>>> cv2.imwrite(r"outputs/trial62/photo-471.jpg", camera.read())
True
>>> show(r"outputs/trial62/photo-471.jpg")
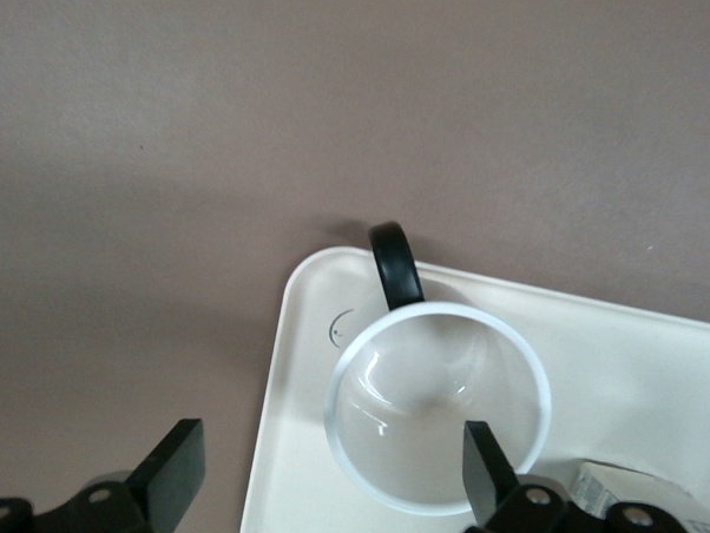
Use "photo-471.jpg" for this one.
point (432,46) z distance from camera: 25.3 cm
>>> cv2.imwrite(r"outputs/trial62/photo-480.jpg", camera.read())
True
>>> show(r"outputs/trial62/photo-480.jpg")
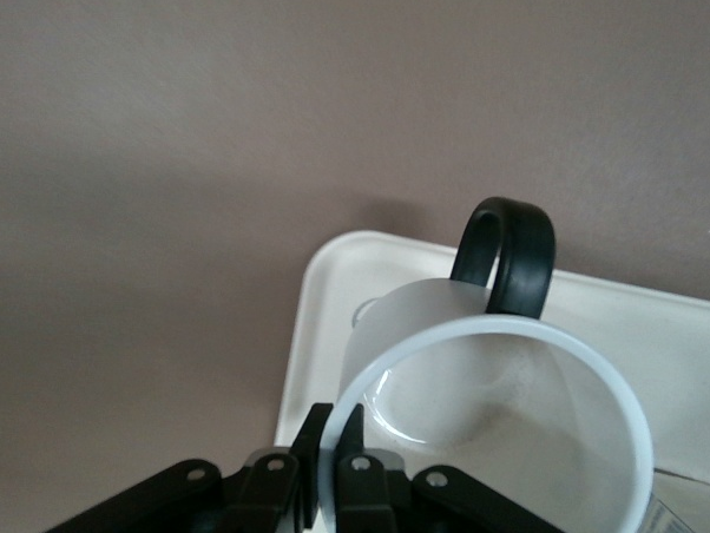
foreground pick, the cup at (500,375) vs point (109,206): the cup at (500,375)
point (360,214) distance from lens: 25.0 cm
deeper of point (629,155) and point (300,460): point (629,155)
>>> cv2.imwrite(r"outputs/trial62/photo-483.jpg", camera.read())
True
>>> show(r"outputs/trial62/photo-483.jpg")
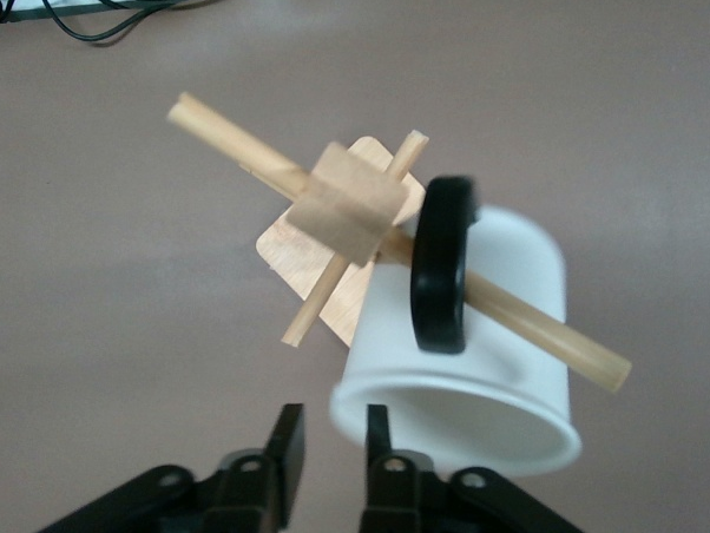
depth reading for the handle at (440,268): 13.1 cm
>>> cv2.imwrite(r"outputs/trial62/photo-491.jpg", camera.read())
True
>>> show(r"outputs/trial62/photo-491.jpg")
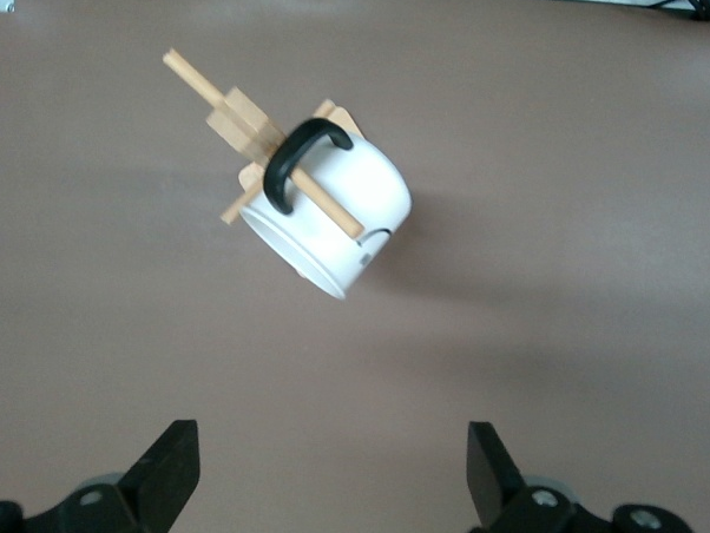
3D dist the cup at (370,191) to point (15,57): 58.7 cm
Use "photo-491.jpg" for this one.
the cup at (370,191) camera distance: 30.3 cm
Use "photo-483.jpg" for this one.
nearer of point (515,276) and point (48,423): point (515,276)
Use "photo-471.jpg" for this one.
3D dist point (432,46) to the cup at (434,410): 21.1 cm
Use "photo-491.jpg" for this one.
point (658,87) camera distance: 54.7 cm
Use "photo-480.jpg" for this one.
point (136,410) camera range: 28.1 cm
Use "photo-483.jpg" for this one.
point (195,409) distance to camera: 46.6 cm
